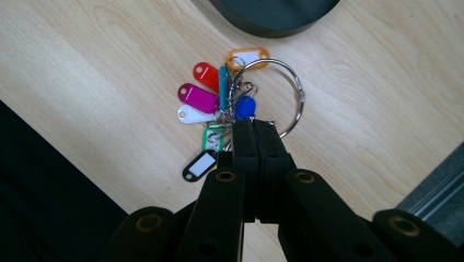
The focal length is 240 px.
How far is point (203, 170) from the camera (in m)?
0.262
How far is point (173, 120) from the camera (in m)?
0.264
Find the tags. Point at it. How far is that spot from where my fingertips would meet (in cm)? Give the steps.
Where the fingertips would meet: at (250, 144), depth ≈ 11.2 cm
Tags: at (199, 98), depth ≈ 25.8 cm
Ahead = object depth - fingertip depth = 25.8 - 11.2 = 14.6 cm
Right of the fingertips ≈ -4.3 cm
Down from the fingertips ≈ -4.1 cm
Straight-line distance = √(ahead² + right² + down²) = √(14.6² + (-4.3)² + (-4.1)²) = 15.8 cm
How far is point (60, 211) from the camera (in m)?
0.266
